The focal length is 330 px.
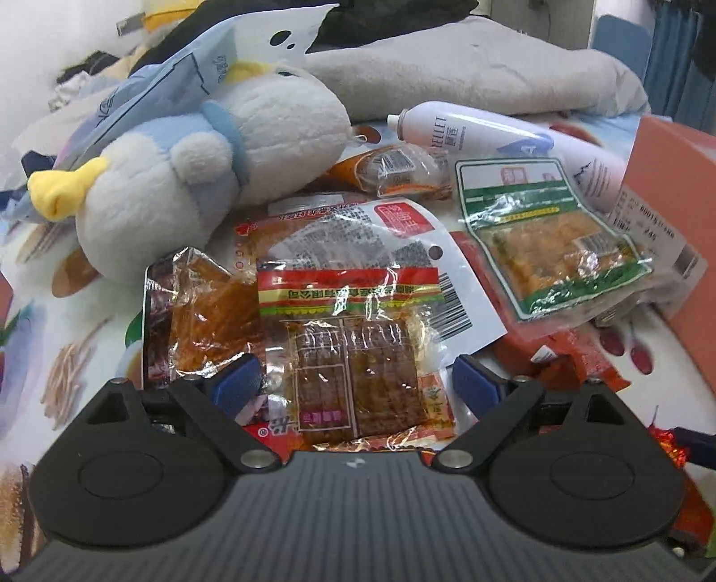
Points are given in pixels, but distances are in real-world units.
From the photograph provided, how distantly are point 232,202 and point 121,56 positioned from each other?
1.860 metres

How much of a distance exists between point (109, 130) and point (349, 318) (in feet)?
0.619

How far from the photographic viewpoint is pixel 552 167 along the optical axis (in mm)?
229

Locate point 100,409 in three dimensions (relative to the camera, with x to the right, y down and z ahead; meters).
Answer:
(-0.072, 0.036, 0.067)

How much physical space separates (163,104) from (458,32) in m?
0.550

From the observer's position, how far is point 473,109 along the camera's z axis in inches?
10.37

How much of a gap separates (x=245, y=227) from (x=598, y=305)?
22.6 cm

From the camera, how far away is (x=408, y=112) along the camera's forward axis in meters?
0.281

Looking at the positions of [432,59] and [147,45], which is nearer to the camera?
[432,59]

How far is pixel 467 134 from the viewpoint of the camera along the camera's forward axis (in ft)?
0.843

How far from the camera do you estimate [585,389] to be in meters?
0.080

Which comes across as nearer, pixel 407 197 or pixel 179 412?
pixel 179 412

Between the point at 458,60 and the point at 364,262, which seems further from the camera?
the point at 458,60

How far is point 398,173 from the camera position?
218mm

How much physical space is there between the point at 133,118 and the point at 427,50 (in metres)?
0.400

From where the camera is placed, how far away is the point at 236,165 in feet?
0.615

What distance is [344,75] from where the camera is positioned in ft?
1.038

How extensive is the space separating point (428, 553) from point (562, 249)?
0.594 ft

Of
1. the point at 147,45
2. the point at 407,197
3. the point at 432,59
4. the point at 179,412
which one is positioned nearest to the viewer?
the point at 179,412

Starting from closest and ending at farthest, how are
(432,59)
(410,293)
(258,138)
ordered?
(410,293)
(258,138)
(432,59)

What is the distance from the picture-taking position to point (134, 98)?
0.505 ft

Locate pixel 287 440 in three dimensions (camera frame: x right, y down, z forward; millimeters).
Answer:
(-31, 70, 133)

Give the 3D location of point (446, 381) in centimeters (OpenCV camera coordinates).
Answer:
(4.2, 4.8, 15.2)
